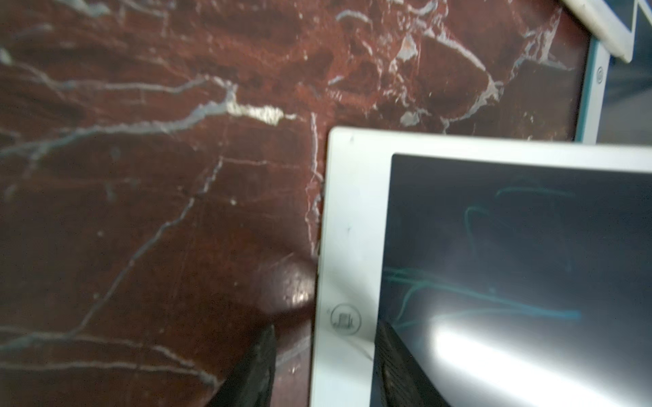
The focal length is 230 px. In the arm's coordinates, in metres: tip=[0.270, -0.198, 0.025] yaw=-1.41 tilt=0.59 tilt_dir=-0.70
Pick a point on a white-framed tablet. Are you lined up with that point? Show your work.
White-framed tablet: at (537, 314)
Going straight down, the gripper lands at: (318, 322)
Error right in the picture ≈ 0.077 m
Error up in the picture ≈ 0.007 m
Picture right, in the arm's axes = (cos(yaw), sin(yaw)) = (cos(-1.41), sin(-1.41)) = (0.160, -0.987)
Picture up, in the arm's axes = (-sin(yaw), cos(yaw)) = (0.987, 0.160)
Move = error right × picture right + error up × picture up = 0.077 × (0.160, -0.987) + 0.007 × (0.987, 0.160) = (0.019, -0.075) m
New position = tip + move = (0.270, -0.198) + (0.019, -0.075) = (0.289, -0.273) m
Distance to move = √(0.019² + (-0.075)²) = 0.077 m
Lined up (within 0.02 m)? 0.077 ≥ 0.02, so no
